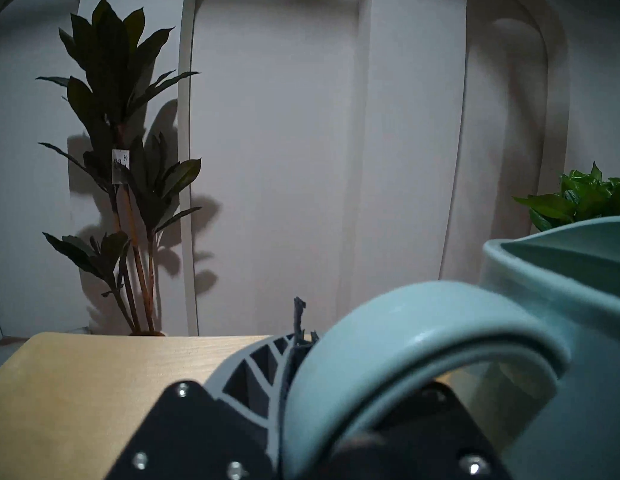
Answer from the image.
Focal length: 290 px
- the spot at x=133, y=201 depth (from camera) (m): 1.1
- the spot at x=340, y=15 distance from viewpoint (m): 1.3
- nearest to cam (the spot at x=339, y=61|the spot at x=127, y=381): spot at x=127, y=381
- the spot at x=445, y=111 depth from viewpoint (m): 1.3
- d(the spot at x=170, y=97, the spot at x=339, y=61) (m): 0.8
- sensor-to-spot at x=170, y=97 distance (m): 1.1
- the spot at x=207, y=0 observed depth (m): 1.2
